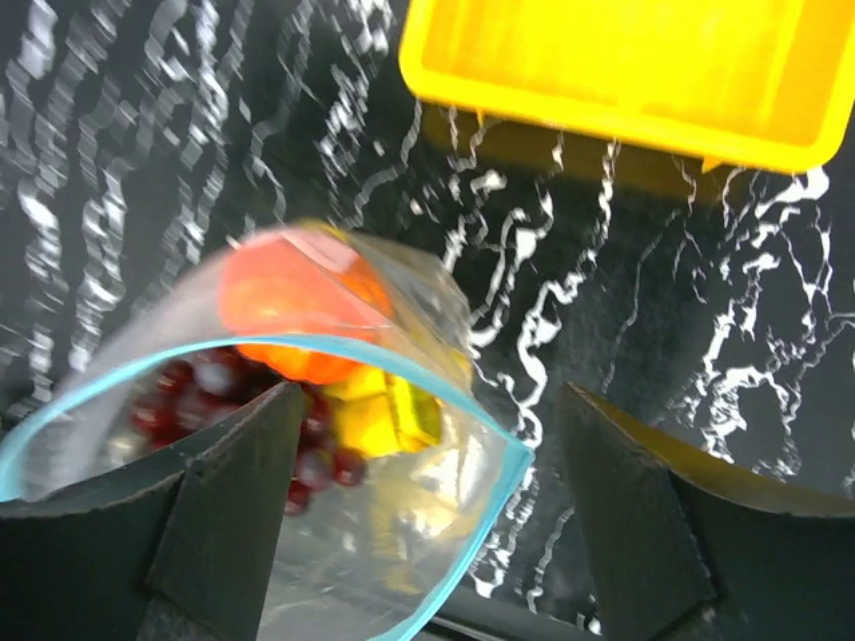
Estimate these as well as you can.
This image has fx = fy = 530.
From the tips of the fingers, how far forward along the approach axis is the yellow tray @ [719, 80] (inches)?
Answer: Around 10.2 in.
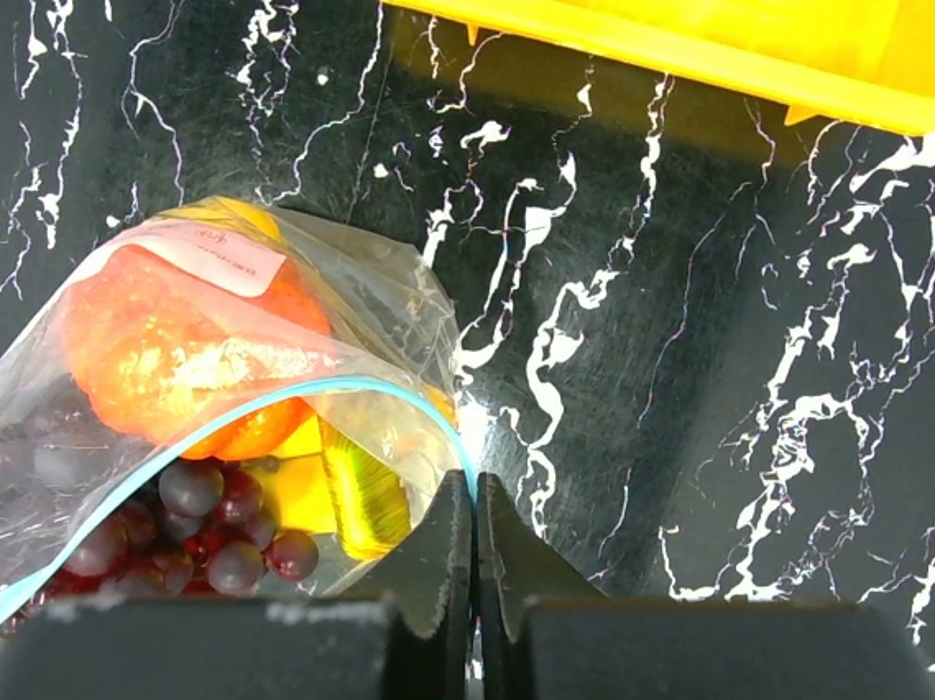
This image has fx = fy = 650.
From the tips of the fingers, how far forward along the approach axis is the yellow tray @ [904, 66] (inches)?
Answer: Around 8.0 in.
